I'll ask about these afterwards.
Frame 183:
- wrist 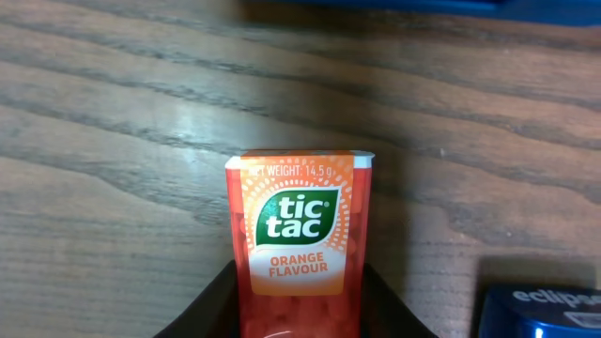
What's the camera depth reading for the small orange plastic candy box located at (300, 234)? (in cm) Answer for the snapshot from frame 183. 7.5 cm.
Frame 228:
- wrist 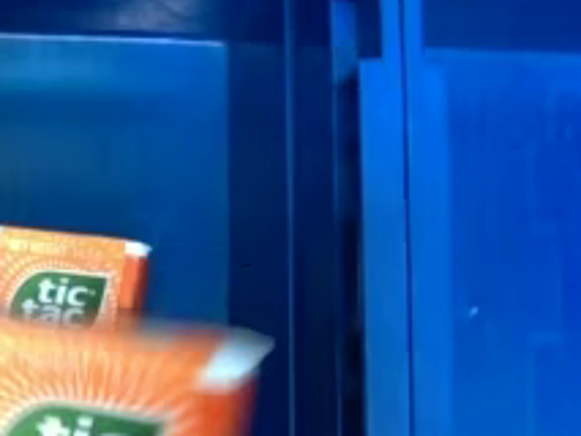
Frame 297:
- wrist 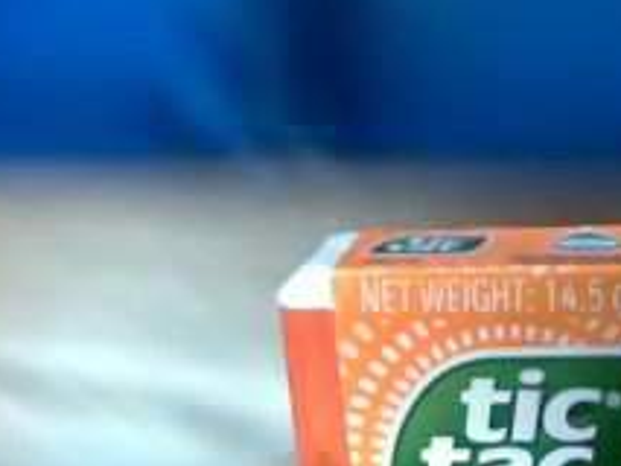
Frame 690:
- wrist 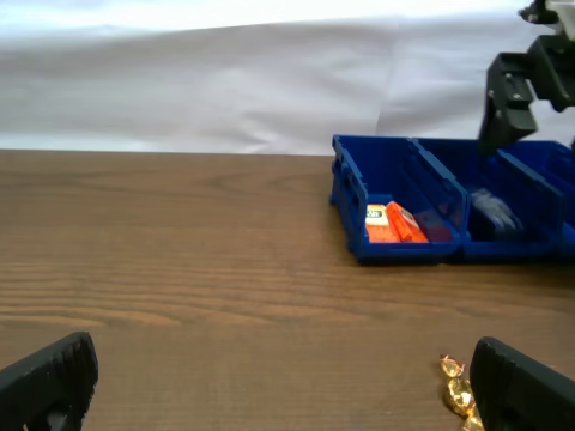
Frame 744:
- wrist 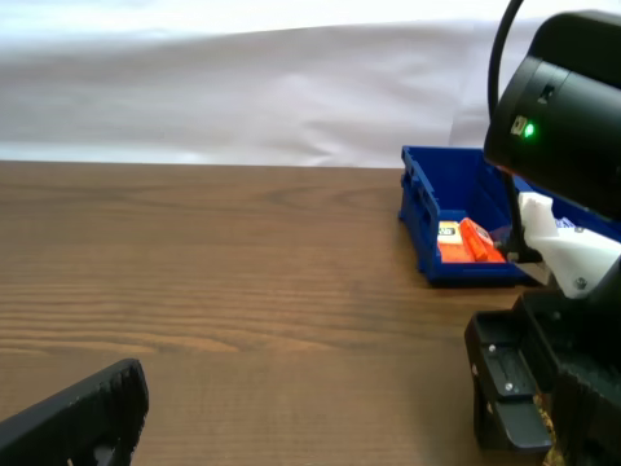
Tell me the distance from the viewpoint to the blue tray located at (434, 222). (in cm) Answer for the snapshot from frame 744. 36.6 cm.
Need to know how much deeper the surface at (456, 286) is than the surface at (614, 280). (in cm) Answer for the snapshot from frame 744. 21.5 cm.
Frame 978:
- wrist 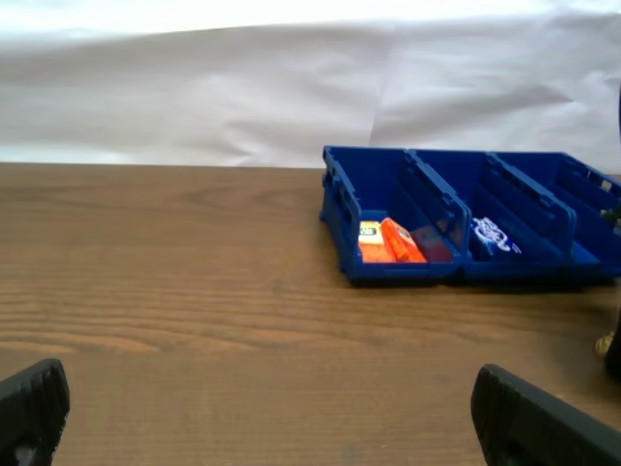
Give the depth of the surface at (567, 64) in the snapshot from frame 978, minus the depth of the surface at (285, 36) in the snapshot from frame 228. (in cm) 42.1 cm.
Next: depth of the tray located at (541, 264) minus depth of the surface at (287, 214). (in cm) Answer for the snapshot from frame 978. -9.9 cm.
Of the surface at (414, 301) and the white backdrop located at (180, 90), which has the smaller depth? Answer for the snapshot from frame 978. The surface at (414, 301).
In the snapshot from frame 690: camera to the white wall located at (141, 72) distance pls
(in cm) 55.4 cm.
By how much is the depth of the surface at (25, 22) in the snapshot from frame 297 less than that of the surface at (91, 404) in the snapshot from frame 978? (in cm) 4.1 cm.
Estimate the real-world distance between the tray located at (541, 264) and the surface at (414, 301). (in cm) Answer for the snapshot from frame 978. 12.4 cm.
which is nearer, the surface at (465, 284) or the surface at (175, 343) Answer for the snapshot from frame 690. The surface at (175, 343).
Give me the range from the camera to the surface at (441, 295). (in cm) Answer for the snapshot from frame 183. 10.1 cm.
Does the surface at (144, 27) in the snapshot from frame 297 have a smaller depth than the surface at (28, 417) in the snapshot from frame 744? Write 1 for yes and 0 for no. 0
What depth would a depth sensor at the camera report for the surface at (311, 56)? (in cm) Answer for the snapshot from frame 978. 54.6 cm.
